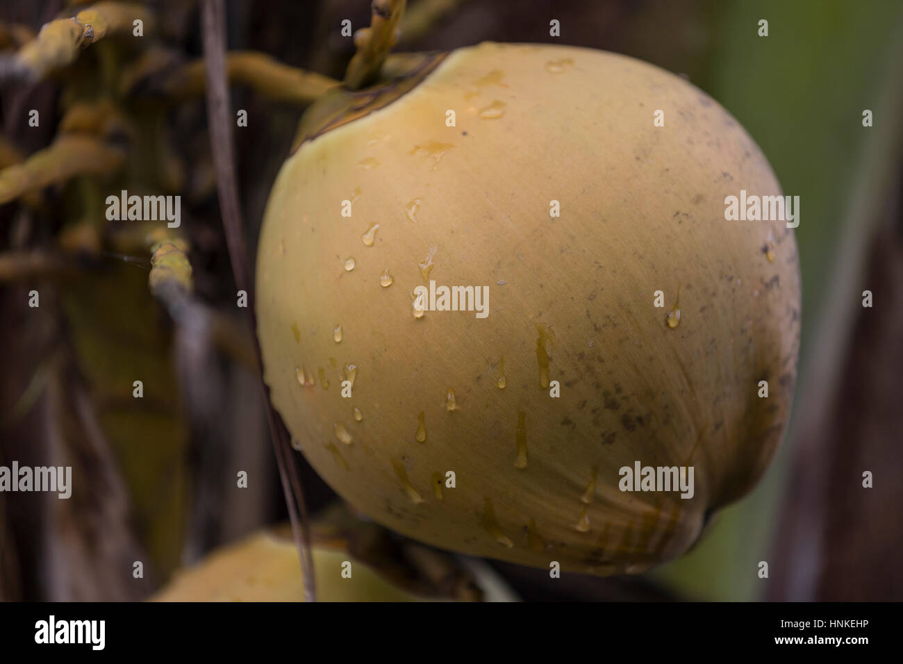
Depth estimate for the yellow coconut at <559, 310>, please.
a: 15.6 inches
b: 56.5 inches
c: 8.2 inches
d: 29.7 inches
a
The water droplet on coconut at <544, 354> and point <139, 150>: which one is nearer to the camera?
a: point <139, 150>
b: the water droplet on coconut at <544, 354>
b
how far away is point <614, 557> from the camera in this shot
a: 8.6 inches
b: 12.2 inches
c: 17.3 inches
c
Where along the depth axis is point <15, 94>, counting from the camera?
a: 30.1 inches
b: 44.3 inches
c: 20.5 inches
c
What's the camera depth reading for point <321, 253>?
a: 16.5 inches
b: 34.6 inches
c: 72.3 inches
a
